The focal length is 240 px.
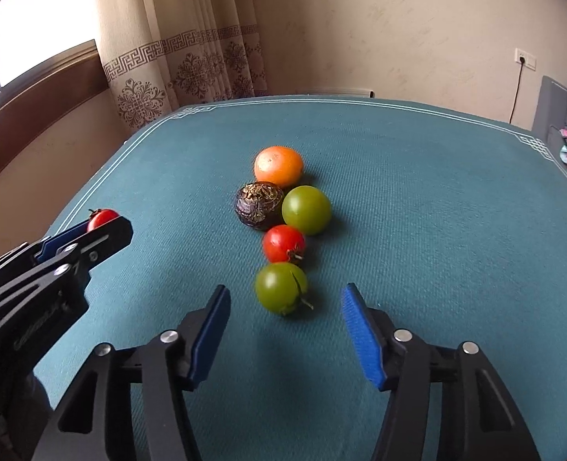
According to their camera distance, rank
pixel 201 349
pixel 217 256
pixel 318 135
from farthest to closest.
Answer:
pixel 318 135, pixel 217 256, pixel 201 349

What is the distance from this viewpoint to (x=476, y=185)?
18.3 cm

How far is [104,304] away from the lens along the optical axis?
151mm

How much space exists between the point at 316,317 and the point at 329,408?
0.180 feet

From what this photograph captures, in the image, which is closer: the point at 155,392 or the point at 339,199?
the point at 155,392

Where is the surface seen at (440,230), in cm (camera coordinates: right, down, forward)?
(12.1, 0.0, 15.8)

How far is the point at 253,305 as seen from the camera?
5.66 inches

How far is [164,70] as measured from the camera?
46.5cm

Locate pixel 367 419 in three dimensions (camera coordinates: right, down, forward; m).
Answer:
(0.043, 0.097, 0.090)

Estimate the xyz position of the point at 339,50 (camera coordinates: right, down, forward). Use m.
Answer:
(0.286, -0.921, 0.963)

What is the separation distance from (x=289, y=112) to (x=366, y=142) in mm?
136

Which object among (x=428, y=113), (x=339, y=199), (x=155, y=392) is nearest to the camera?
(x=155, y=392)

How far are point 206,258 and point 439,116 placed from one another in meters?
0.38

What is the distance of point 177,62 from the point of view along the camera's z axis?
1.691 feet

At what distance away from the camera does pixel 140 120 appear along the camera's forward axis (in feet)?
1.58

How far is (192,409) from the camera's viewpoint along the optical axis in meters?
0.10

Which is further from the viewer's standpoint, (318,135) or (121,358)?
(318,135)

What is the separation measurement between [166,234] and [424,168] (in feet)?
0.83

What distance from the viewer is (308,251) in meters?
0.17

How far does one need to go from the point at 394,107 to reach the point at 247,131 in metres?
0.23

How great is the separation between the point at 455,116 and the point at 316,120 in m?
0.24

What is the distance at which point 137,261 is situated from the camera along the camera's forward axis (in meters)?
0.18

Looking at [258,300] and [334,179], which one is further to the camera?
[334,179]
